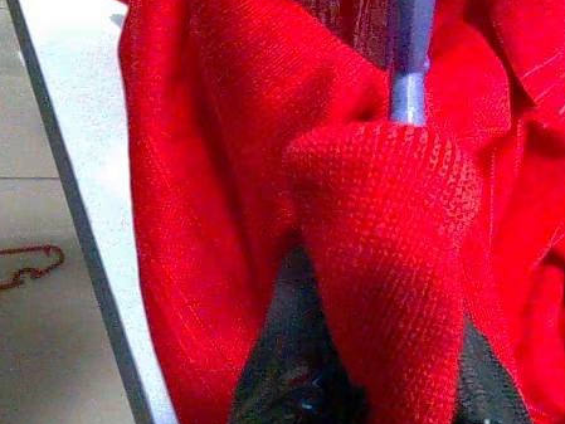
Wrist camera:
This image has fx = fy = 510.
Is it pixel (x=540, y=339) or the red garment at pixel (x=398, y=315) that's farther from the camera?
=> It's pixel (x=540, y=339).
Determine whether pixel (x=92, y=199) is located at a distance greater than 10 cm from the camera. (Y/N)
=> Y
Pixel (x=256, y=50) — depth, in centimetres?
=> I'd estimate 10.2 cm.
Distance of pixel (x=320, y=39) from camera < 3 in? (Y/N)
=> N
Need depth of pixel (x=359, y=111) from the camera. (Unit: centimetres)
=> Close to 8.7 cm.
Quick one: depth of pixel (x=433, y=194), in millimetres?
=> The camera is 53 mm from pixel (x=433, y=194).
